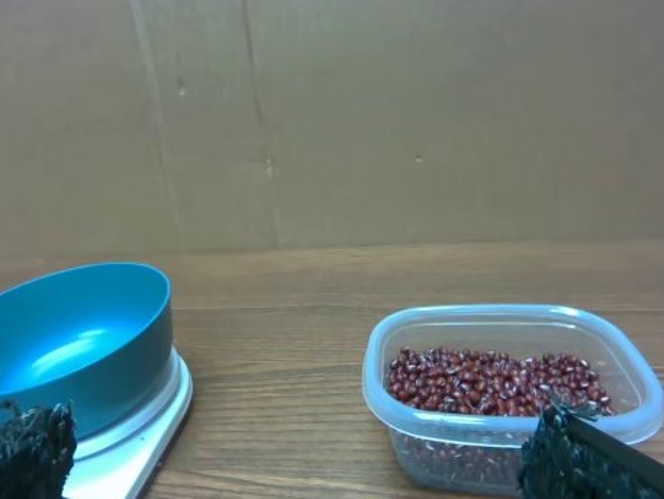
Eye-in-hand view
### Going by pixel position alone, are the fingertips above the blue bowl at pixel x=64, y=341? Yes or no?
No.

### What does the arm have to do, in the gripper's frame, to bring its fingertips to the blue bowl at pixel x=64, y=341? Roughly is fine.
Left 0.21 m, then down 0.16 m, then forward 0.26 m.

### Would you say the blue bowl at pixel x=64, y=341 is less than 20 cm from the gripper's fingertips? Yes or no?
No.

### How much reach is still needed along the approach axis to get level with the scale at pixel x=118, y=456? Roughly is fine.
0.16 m.

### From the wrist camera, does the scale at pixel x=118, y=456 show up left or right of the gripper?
Left.

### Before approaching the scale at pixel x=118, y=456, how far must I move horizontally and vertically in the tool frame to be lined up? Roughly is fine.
Left 0.13 m, then down 0.18 m.

